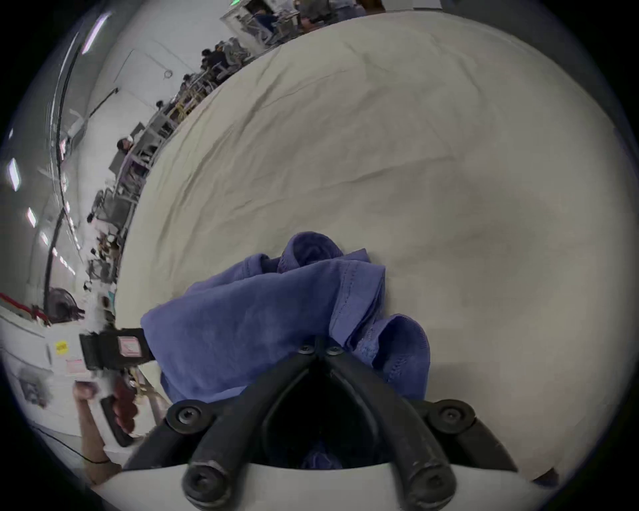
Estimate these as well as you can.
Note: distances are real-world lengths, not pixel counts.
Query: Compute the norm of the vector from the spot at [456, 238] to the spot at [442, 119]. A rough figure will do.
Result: approximately 11 centimeters
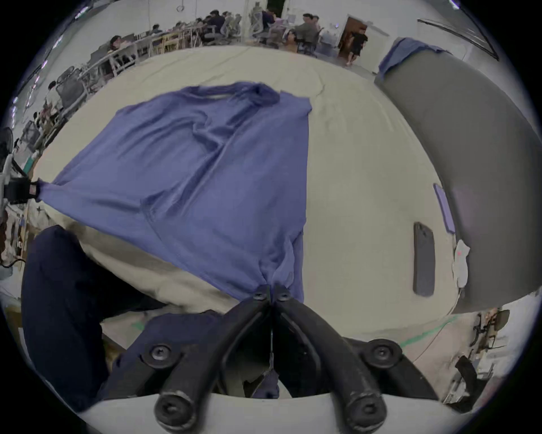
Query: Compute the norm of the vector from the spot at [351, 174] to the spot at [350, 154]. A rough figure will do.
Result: approximately 6 centimeters
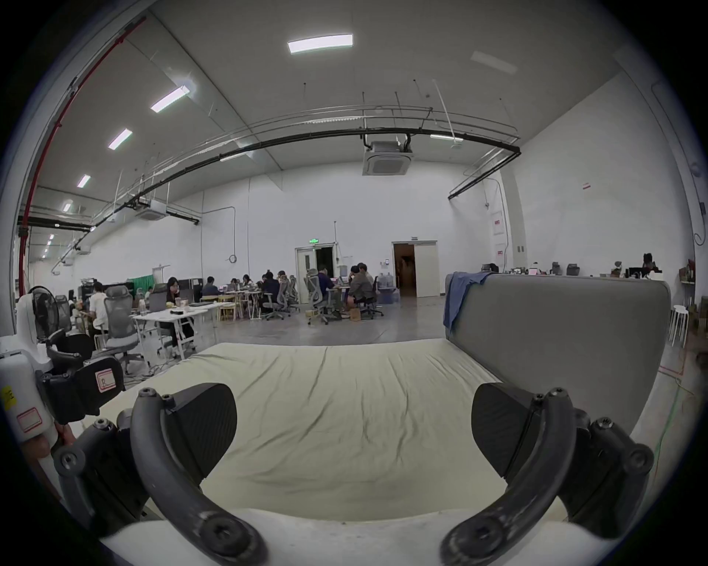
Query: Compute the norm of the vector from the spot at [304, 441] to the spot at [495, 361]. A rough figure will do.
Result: approximately 92 centimeters
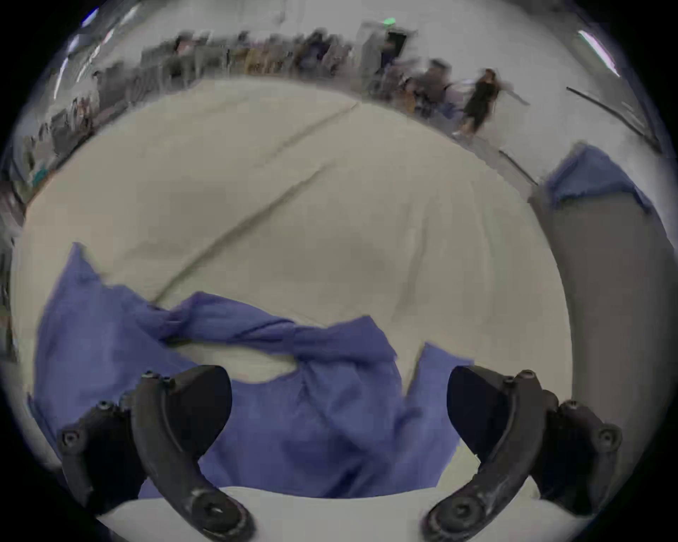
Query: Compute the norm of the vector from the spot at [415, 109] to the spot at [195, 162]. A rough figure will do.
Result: approximately 406 centimeters
